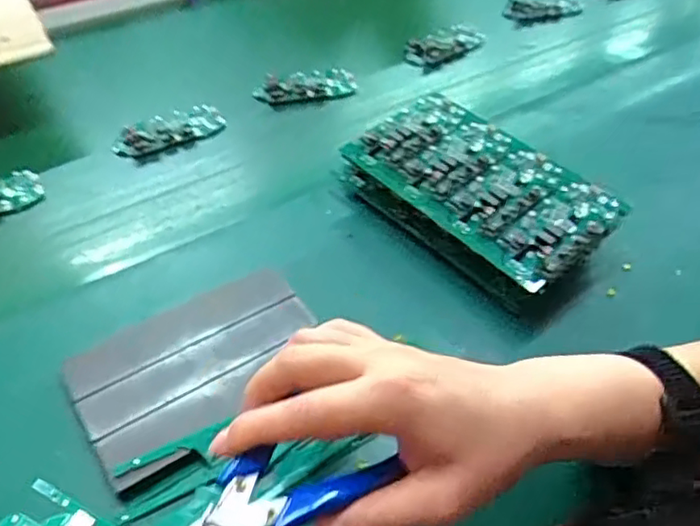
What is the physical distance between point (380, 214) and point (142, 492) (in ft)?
0.860

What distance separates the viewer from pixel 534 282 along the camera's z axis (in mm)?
413

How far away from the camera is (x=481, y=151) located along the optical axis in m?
0.487

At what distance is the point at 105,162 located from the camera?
1.810 ft

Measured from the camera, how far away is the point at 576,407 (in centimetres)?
29.2

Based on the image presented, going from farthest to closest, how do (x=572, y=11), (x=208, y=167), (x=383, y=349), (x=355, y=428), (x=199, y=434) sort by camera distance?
(x=572, y=11)
(x=208, y=167)
(x=199, y=434)
(x=383, y=349)
(x=355, y=428)

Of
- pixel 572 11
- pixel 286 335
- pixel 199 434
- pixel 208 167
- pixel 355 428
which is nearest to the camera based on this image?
pixel 355 428

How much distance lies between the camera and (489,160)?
0.482m

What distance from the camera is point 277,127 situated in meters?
0.629

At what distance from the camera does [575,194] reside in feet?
1.498

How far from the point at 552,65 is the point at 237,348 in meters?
0.471

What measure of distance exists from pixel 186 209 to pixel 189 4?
369mm

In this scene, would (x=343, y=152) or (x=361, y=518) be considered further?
(x=343, y=152)

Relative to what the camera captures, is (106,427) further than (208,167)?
No

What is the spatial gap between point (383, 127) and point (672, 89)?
31.2cm

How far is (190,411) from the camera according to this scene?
0.370 metres

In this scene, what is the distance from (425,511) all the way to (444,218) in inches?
9.35

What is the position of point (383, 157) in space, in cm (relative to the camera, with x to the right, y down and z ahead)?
(2.5, -8.0, 48.7)

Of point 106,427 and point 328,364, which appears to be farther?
point 106,427

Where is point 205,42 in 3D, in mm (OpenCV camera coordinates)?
(-176, -268, 779)

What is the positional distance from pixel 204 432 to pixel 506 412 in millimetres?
173

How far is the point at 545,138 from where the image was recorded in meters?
0.563

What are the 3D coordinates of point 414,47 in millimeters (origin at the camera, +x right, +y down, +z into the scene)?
(69, -229, 682)
